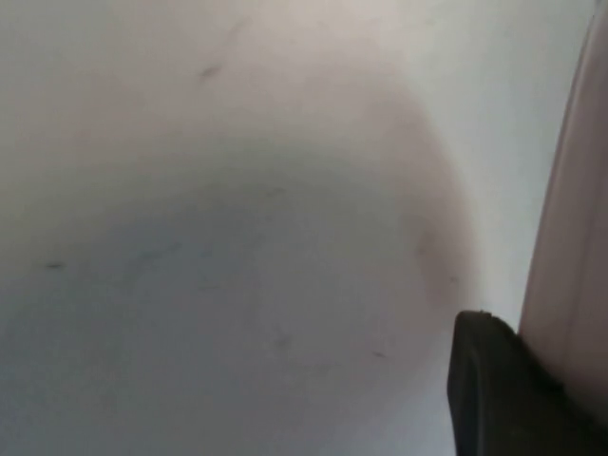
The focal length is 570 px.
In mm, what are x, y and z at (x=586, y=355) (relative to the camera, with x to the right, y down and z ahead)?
(46, 19, 93)

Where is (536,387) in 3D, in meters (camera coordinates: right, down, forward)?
(0.035, 0.022, 0.084)

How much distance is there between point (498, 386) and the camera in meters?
0.084

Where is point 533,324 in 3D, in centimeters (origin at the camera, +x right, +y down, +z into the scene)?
(4.4, 1.6, 10.7)

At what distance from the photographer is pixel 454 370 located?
0.379ft

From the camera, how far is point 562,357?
9.8 cm

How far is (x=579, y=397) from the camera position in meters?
0.093

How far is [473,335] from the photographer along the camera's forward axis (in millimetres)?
103

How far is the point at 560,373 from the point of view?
98mm

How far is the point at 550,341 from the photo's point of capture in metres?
0.102

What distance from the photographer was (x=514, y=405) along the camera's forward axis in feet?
0.260

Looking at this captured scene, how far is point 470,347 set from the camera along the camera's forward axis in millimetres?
102
